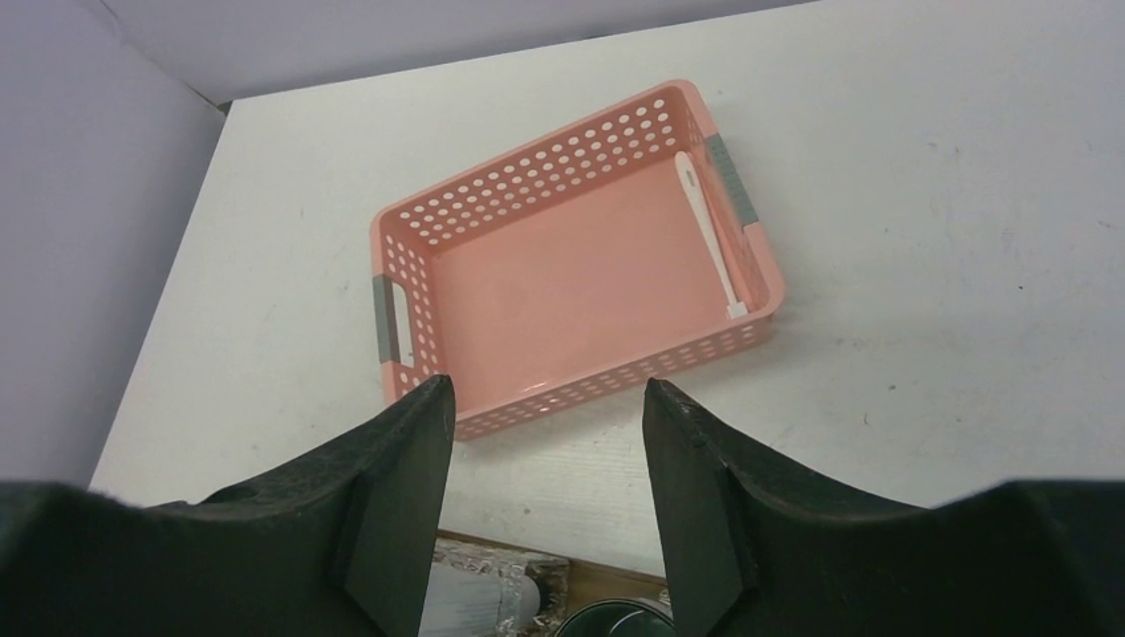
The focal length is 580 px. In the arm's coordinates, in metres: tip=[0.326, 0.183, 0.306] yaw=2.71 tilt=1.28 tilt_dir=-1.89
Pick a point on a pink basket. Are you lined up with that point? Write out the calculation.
Pink basket: pixel (548, 284)
Going straight down, the gripper lands at: (701, 493)
Error right in the image ≈ -0.117 m
Error up in the image ≈ 0.183 m
Image right, in the arm's axes = (cos(yaw), sin(yaw)) = (cos(2.71), sin(2.71)) = (-0.908, 0.418)
Image up, in the arm's axes = (-sin(yaw), cos(yaw)) = (-0.418, -0.908)
Move = error right × image right + error up × image up = -0.117 × (-0.908, 0.418) + 0.183 × (-0.418, -0.908) = (0.030, -0.215) m
New position = tip + move = (0.326, 0.183) + (0.030, -0.215) = (0.356, -0.032) m
Length of the move = √(0.030² + (-0.215)²) = 0.217 m
Lined up (within 0.02 m)? 0.217 ≥ 0.02, so no
